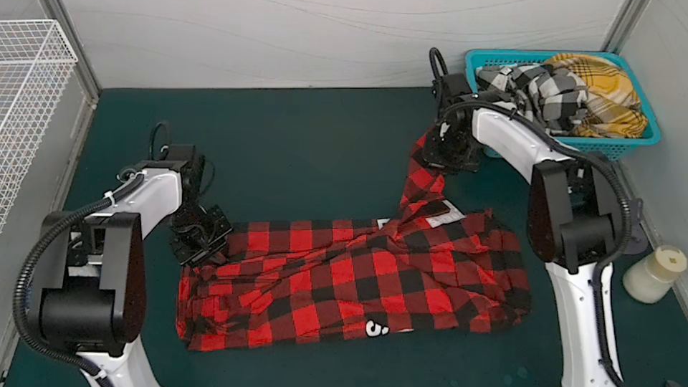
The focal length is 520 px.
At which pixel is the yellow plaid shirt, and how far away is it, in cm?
(613, 109), 106.9 cm
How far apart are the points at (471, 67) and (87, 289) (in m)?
0.908
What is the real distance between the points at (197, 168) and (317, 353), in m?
0.359
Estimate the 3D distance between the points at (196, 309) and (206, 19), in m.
0.593
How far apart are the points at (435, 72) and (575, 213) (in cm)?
38.0
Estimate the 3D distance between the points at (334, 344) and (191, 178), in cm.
36.5
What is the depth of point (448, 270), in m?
0.938
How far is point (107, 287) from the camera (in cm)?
50.1
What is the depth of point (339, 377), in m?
0.841
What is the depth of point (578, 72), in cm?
111.2
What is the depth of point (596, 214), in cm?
63.6
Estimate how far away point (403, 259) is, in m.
0.952
